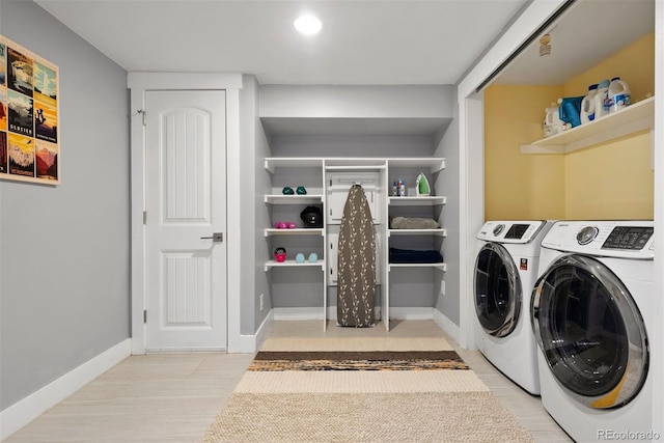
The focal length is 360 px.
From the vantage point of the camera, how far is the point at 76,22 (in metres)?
2.09

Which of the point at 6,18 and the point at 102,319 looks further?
the point at 102,319

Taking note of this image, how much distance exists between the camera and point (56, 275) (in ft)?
6.68

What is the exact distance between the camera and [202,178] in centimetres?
282

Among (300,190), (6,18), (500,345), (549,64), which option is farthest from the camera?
(300,190)

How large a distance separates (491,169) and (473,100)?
639 millimetres

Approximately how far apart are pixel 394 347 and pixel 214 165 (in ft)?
6.64

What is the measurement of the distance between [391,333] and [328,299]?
2.53 feet

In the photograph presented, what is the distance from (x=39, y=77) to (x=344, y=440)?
2.43 m

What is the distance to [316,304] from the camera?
368cm

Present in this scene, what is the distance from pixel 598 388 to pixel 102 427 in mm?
2274

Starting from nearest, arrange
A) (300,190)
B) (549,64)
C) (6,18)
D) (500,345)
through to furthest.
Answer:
1. (6,18)
2. (500,345)
3. (549,64)
4. (300,190)

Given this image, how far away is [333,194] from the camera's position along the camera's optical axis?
141 inches

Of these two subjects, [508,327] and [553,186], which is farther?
[553,186]

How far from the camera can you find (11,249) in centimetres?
176

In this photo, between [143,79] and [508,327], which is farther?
[143,79]

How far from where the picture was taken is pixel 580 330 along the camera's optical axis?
1.56 meters

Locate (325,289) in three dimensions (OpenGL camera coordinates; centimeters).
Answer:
(-6, -62, -325)

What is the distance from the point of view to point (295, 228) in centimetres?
344

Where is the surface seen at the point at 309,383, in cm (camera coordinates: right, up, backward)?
(-14, -101, -224)

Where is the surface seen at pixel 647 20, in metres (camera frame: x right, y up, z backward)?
(1.86, 1.18, -2.12)

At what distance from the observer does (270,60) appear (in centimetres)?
260

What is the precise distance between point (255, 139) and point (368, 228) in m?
1.28
